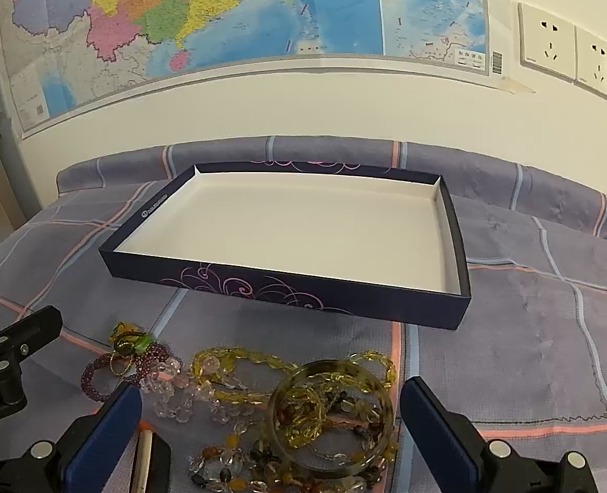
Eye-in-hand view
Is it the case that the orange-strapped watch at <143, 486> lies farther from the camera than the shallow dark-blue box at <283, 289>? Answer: No.
